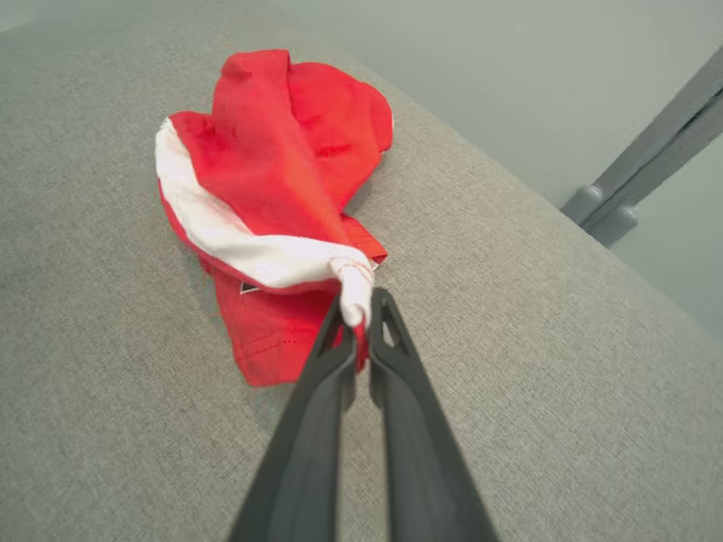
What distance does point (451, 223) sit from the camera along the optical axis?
11.78 inches

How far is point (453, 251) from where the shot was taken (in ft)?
0.94

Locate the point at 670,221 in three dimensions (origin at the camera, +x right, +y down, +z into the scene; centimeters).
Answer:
(42.5, -6.8, 51.3)

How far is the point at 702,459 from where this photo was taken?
246mm

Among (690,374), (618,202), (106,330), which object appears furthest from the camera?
(618,202)

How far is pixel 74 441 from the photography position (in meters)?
0.19

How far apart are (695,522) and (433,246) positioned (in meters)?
0.24

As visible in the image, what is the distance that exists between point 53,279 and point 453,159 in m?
0.32

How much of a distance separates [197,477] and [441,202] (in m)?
0.26

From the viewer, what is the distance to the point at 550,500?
21.3 cm

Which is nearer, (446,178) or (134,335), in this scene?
(134,335)

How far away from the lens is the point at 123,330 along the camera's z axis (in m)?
0.22

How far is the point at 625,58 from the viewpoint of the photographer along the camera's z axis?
433mm

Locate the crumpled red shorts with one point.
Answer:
[273, 157]

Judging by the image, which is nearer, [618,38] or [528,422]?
[528,422]

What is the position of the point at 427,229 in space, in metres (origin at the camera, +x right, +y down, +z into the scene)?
(0.051, -0.033, 0.290)

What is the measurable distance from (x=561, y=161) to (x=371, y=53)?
365 millimetres

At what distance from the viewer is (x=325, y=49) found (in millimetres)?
396
